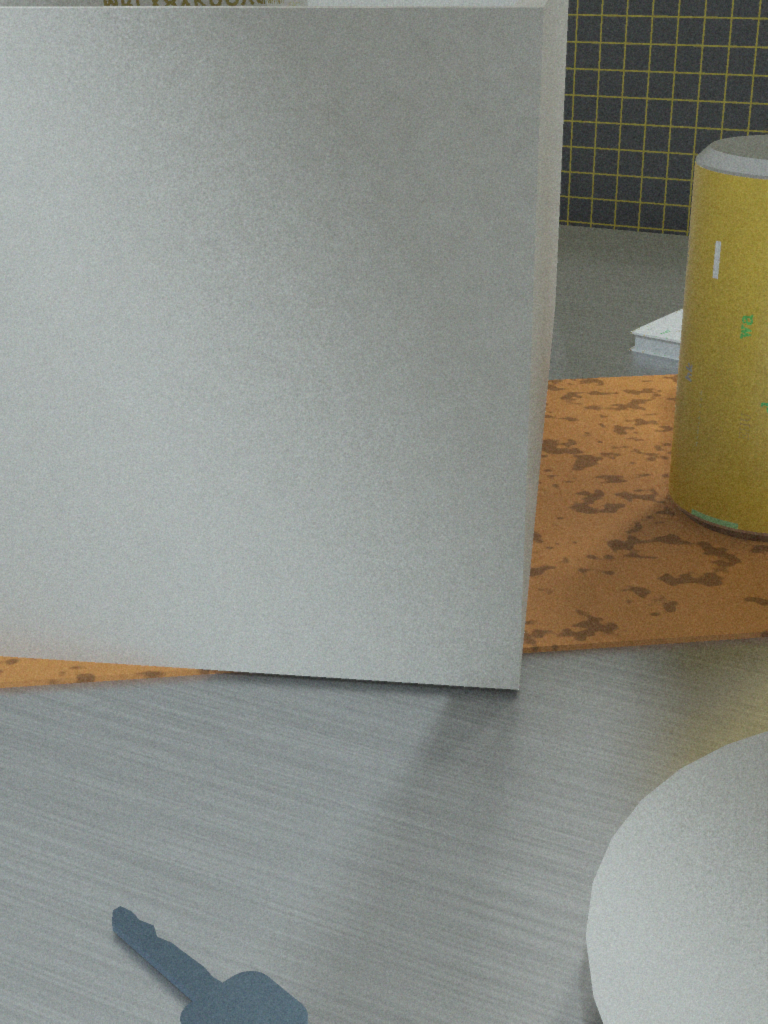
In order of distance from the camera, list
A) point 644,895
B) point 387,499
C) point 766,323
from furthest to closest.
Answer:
point 766,323 → point 387,499 → point 644,895

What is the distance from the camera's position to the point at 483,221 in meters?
0.31

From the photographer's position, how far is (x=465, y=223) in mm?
313

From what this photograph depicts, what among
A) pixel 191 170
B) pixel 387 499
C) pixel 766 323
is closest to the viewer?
pixel 191 170

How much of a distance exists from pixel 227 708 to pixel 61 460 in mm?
78

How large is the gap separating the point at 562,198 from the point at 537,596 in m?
0.62

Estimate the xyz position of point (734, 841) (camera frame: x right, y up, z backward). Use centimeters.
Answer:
(7.2, -6.8, -28.0)

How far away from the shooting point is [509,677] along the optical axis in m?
0.36

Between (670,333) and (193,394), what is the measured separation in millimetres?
359

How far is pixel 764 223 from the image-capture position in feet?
1.32

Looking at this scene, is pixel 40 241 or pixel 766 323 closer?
pixel 40 241

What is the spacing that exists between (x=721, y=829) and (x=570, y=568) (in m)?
0.15

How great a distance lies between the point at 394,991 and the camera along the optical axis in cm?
26.1

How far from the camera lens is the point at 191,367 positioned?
1.103 ft

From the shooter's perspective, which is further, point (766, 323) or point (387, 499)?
point (766, 323)

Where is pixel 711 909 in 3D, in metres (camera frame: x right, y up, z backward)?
(0.064, -0.077, -0.264)

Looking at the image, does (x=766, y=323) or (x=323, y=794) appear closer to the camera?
(x=323, y=794)

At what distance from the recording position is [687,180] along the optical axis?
36.63 inches

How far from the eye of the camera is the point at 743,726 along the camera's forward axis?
345mm

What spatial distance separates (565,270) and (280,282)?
50.2 centimetres

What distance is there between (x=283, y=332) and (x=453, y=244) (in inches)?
1.85

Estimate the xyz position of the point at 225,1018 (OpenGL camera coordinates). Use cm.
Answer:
(-2.9, -9.4, -25.0)

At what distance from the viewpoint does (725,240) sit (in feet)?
1.35
